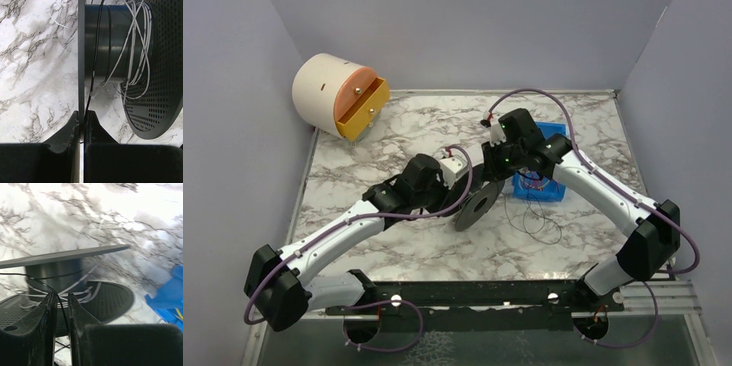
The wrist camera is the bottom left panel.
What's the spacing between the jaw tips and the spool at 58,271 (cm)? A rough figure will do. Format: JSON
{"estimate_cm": 6}
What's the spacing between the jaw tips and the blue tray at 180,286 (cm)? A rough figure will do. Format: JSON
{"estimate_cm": 16}
